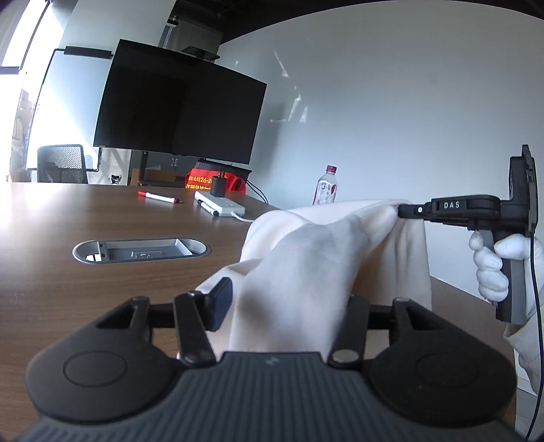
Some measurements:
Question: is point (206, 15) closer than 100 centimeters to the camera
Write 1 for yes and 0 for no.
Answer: 0

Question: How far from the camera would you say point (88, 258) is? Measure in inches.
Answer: 13.0 inches.

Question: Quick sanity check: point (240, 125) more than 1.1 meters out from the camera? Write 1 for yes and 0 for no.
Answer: 1

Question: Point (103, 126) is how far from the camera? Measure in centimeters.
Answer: 140.2 centimeters.

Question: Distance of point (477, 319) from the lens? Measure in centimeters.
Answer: 37.7 centimeters.

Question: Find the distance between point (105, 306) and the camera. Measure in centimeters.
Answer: 24.6 centimeters.

